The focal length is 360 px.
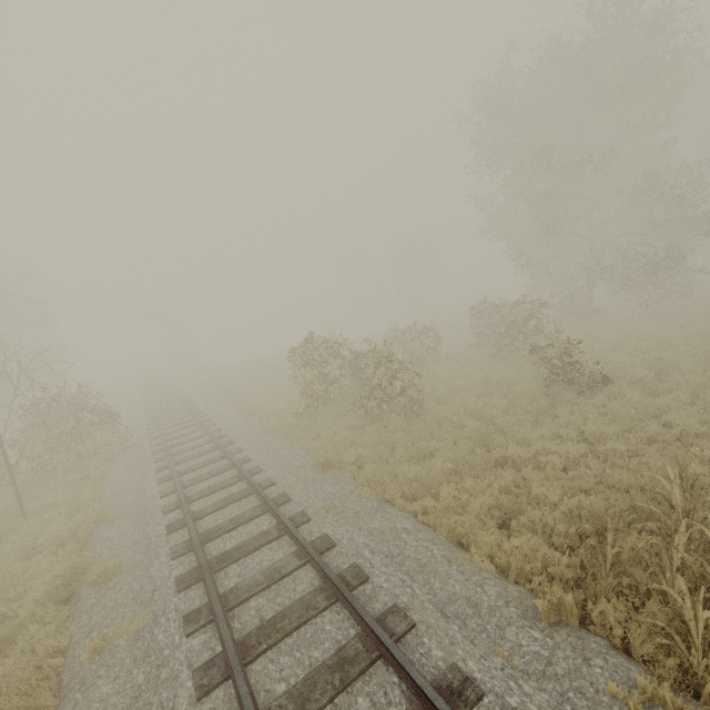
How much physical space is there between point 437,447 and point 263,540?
5.40 m

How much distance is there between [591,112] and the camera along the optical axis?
64.8 feet

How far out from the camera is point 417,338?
64.1ft

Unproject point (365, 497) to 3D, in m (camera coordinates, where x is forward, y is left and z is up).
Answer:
(7.88, -0.23, -3.17)

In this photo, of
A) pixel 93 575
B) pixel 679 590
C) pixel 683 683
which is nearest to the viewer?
pixel 683 683

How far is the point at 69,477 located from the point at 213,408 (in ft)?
21.5

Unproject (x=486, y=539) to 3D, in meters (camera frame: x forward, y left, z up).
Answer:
(6.14, -2.27, -3.19)

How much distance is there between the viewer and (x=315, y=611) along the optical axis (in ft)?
16.2

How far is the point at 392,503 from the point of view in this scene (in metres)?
7.94

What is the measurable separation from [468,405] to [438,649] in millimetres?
9080

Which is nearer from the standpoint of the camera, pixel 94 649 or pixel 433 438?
pixel 94 649

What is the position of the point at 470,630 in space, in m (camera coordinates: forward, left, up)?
(4.44, -1.45, -3.45)

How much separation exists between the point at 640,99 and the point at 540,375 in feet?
59.0

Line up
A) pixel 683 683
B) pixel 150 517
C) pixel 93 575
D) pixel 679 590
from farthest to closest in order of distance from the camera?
pixel 150 517
pixel 93 575
pixel 679 590
pixel 683 683

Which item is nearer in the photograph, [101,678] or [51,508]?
[101,678]

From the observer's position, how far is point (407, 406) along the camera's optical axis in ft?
40.6

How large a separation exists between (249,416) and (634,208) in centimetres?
2368

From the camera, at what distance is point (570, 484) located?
7.07 meters

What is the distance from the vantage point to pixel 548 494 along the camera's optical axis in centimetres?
664

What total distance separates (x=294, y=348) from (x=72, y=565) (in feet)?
30.1

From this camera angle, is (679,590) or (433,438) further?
(433,438)

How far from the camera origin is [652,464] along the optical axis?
703cm
